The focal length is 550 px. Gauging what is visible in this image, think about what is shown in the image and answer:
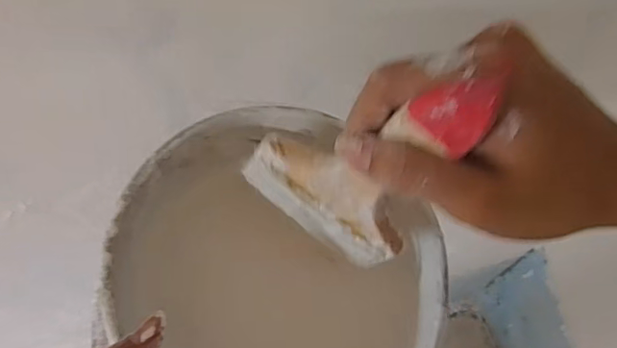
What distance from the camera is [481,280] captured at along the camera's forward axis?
178.2cm

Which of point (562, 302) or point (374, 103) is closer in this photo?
point (374, 103)

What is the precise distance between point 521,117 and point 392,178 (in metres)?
0.050

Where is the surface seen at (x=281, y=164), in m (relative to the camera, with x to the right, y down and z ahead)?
(-0.014, -0.005, 0.288)

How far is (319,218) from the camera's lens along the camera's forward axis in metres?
0.308

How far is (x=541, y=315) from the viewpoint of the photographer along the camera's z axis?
1.492 m

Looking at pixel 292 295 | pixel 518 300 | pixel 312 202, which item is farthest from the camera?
pixel 518 300

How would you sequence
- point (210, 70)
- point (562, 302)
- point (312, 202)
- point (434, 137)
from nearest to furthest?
point (434, 137), point (312, 202), point (210, 70), point (562, 302)

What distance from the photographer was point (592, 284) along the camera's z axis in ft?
4.124

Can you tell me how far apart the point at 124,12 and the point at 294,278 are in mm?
227

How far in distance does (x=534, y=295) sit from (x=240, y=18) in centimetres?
139.4

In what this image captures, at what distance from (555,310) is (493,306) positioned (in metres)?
0.365

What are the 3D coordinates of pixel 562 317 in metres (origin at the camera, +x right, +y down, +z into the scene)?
(0.652, 0.369, 1.404)

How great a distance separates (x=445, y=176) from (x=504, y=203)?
0.076 feet

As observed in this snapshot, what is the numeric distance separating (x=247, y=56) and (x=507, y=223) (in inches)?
9.24

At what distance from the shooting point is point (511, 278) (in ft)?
5.275

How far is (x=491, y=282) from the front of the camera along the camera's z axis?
5.710 feet

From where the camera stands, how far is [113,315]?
28.0 centimetres

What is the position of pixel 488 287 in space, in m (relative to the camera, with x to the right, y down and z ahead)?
(0.584, 0.369, 1.774)

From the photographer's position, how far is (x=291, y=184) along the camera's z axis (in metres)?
0.297

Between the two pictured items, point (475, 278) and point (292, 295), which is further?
point (475, 278)

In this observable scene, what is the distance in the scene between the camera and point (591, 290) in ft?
4.166

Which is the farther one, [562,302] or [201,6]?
[562,302]
